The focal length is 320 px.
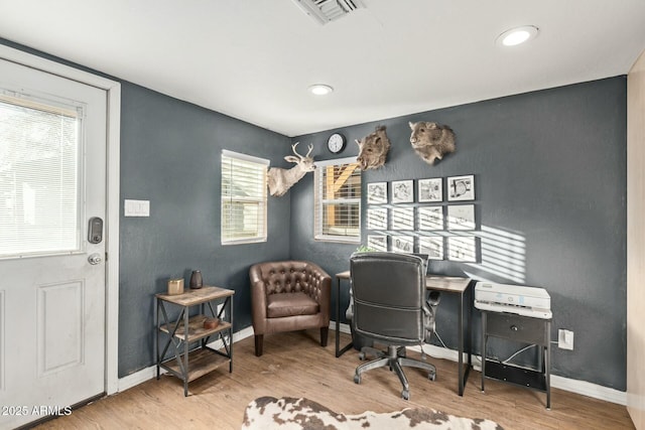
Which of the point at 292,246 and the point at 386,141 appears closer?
the point at 386,141

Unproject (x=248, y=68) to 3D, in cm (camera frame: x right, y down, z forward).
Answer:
(-54, -106, 229)

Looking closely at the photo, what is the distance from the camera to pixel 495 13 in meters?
1.65

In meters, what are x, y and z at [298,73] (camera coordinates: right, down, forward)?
(-0.18, -1.06, 2.36)

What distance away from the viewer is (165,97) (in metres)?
2.76

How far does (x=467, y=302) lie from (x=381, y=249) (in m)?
0.99

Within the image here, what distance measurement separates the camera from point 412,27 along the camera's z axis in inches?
70.4

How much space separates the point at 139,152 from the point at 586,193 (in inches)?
140

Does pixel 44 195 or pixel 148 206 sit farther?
pixel 148 206

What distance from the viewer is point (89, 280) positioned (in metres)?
2.29

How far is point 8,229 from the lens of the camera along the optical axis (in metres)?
1.95

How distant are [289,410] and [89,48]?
272 cm

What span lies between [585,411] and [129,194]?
3743 mm

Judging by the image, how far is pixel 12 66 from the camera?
76.5 inches

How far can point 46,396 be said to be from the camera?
2080 millimetres

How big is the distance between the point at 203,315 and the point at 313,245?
1550 mm

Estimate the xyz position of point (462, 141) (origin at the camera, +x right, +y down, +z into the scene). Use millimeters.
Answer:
(1329, -701, 3014)

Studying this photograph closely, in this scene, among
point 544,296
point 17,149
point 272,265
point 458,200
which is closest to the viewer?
point 17,149

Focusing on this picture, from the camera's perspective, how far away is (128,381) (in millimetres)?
2486

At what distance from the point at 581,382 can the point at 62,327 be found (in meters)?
3.85

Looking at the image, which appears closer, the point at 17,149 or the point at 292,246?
the point at 17,149

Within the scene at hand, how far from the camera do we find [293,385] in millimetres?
2559

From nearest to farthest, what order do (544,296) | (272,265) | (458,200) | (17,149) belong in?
(17,149), (544,296), (458,200), (272,265)
